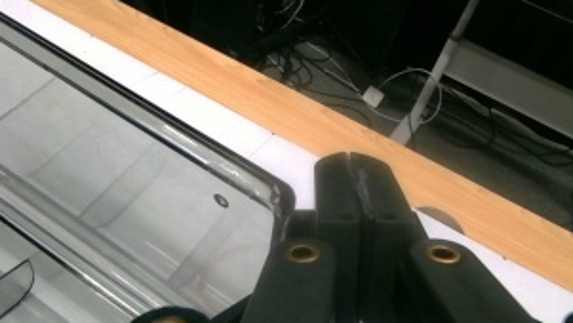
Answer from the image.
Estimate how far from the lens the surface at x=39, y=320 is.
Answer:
Roughly 20.0 centimeters
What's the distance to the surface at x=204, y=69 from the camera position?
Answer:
Roughly 42.7 centimeters
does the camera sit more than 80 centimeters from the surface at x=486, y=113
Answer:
Yes
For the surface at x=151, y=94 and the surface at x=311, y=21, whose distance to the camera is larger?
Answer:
The surface at x=311, y=21
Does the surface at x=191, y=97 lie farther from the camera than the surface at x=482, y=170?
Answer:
No
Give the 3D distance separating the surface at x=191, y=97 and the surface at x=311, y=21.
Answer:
Roughly 167.6 centimeters
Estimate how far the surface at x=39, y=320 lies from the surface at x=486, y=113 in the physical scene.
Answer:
Roughly 196.0 centimeters
